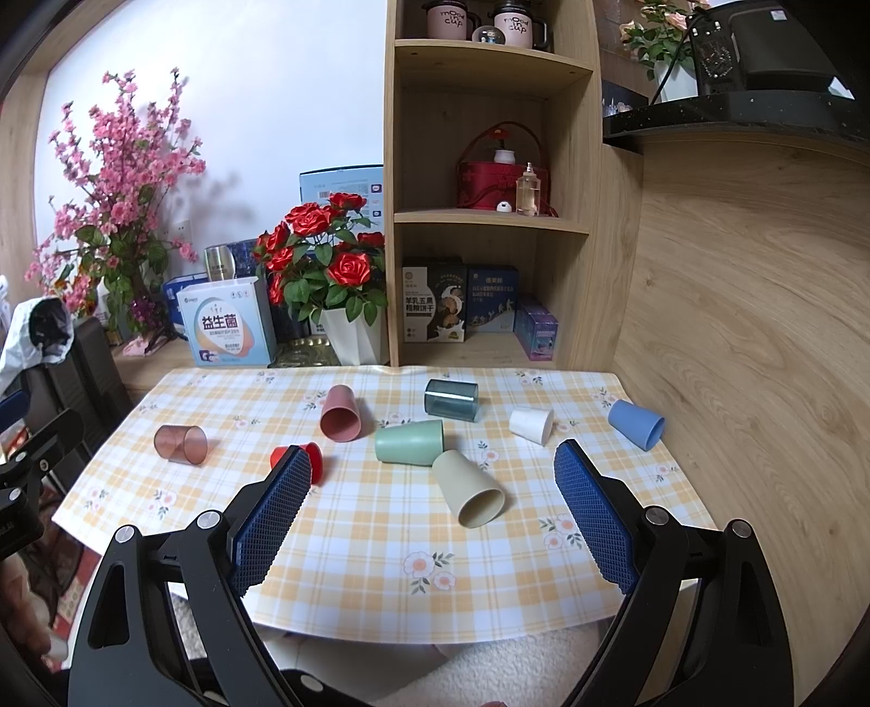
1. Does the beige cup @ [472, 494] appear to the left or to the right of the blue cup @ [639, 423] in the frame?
left
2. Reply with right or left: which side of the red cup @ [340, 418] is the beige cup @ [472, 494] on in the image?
right
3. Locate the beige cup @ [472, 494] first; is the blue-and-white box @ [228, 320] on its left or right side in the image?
left
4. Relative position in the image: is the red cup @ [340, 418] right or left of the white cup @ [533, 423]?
left
